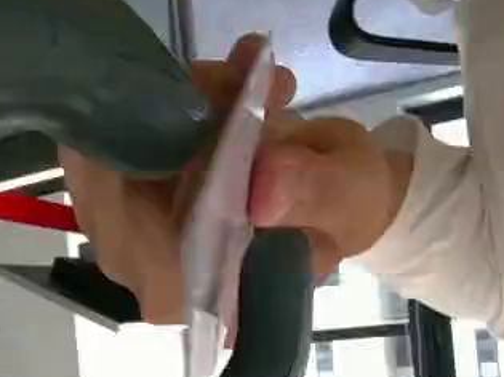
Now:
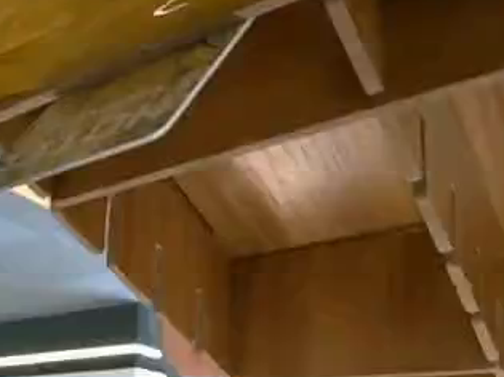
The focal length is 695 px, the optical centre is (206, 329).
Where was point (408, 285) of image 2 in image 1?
out of view
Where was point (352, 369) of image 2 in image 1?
out of view
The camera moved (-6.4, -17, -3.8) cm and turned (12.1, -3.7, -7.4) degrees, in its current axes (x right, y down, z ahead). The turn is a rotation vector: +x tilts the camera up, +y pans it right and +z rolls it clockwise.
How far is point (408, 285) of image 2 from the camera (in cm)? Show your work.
In image 1: out of view, so can't triangulate
Depth ≈ 23.3 cm
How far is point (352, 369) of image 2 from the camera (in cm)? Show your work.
In image 1: out of view, so can't triangulate
Depth ≈ 23.6 cm
